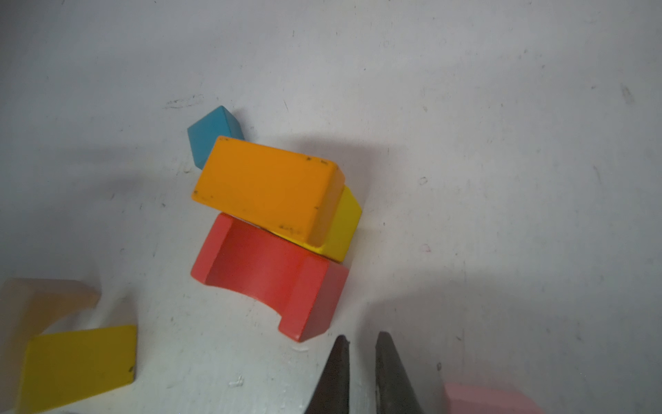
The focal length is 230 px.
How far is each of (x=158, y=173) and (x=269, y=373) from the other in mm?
152

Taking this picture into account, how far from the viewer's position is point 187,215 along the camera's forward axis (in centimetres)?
14.8

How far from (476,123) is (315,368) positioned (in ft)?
0.45

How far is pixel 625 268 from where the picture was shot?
8.8cm

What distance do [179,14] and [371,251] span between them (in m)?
0.28

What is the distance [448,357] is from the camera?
0.09 meters

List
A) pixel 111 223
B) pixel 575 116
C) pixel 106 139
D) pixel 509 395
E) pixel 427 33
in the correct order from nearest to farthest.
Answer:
pixel 509 395 → pixel 575 116 → pixel 427 33 → pixel 111 223 → pixel 106 139

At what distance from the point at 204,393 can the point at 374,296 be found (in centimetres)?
9.8

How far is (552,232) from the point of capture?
0.319 feet

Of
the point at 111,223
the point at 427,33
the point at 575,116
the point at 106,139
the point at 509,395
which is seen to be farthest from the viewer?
the point at 106,139

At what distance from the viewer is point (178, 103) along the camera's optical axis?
0.18 metres

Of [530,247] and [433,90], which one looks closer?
[530,247]

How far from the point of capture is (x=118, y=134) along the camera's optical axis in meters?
0.19

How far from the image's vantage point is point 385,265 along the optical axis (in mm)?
110

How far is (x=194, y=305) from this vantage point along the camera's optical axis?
0.13 m

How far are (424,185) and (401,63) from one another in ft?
0.25

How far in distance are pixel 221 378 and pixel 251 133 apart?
0.14m

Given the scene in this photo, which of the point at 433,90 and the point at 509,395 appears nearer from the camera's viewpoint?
the point at 509,395

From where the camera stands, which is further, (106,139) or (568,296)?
(106,139)

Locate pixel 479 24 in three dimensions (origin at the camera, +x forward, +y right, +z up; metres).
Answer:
(0.134, 0.071, 0.107)

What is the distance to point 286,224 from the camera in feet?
0.27

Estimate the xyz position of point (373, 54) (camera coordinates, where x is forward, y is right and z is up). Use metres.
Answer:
(0.147, 0.011, 0.099)

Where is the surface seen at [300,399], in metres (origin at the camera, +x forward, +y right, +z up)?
(0.104, -0.026, -0.076)
